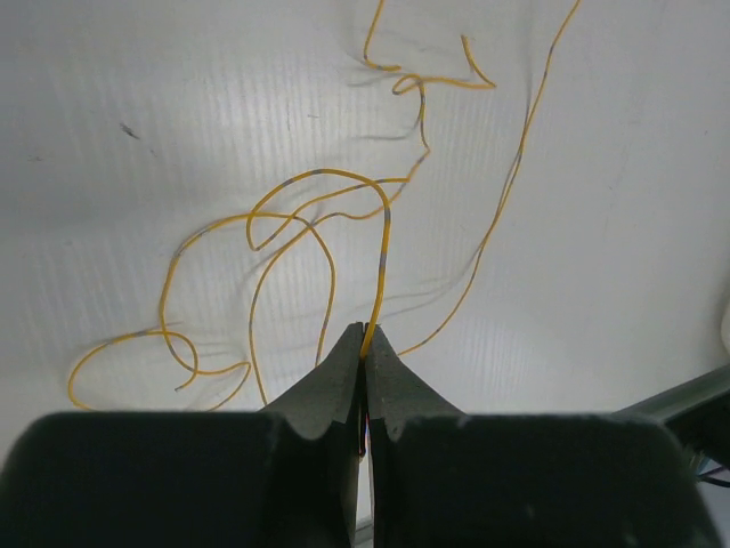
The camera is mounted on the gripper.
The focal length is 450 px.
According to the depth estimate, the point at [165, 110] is 6.7 in from the camera.
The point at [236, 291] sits 8.3 in from the camera.
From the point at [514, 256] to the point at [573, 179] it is 2.4 in.
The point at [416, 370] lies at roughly 11.2 in from the camera.
